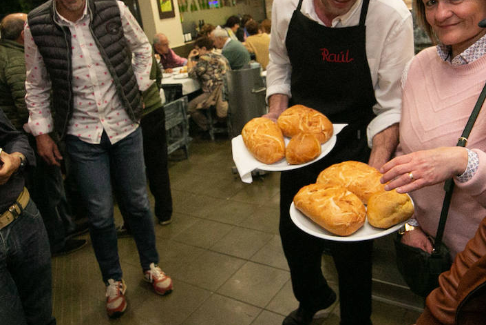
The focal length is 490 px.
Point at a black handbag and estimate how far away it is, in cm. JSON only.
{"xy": [440, 254], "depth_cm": 129.9}
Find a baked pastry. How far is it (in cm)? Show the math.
Position in the image: (332, 208)
Edge pixels: (295, 194), (363, 222)
Span in the image = √((363 - 295)² + (222 - 194)²) = 74 px
Actual span ≈ 20.0 cm
Distance = focal length · actual span / span in the image = 490 · 20.0 / 74 = 132.4 cm
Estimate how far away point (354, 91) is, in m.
1.700
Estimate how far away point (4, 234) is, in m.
1.554
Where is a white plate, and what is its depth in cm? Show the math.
Position in the image: (328, 235)
Edge pixels: (291, 219), (398, 228)
Span in the image = √((398 - 291)² + (228 - 219)²) = 107 px
Actual span ≈ 29.3 cm
Distance = focal length · actual span / span in the image = 490 · 29.3 / 107 = 134.2 cm
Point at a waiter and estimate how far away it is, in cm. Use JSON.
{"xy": [343, 85], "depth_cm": 170.6}
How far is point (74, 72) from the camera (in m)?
2.000
